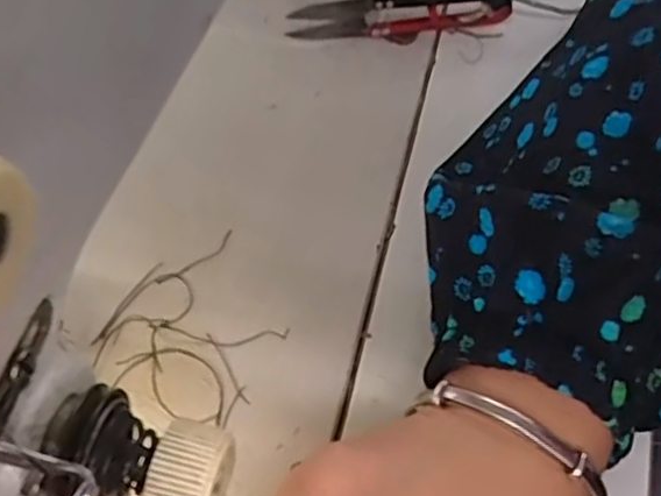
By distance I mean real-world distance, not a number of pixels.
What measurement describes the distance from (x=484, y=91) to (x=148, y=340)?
0.19m

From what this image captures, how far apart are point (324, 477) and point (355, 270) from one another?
12.4 centimetres

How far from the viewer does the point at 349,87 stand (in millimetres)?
343

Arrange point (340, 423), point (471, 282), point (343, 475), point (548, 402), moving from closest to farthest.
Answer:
point (343, 475) < point (548, 402) < point (471, 282) < point (340, 423)

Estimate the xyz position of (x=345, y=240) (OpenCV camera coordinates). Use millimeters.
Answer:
(6, -3, 309)

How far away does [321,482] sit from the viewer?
18.8 cm

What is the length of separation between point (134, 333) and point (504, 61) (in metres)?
0.22

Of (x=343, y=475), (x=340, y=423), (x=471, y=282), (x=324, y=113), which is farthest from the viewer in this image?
(x=324, y=113)

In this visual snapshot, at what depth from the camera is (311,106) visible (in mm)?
341

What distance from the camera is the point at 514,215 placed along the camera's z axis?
0.758 ft

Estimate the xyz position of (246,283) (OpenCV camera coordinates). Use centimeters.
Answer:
(-3.4, 1.4, 29.7)

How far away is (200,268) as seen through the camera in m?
0.30

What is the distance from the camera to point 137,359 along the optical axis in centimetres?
27.9

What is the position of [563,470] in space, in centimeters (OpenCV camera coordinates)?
(6.7, 6.4, 20.8)

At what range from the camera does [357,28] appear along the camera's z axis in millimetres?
350

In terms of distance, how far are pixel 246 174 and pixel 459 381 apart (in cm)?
14.3

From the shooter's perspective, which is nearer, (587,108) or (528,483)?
(528,483)

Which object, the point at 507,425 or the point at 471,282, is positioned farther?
the point at 471,282

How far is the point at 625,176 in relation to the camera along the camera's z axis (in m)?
0.24

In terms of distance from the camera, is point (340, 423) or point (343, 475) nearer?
point (343, 475)

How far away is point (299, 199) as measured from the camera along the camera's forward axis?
318 mm

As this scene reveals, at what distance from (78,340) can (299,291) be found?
0.09 metres

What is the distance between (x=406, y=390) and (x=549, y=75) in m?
0.14
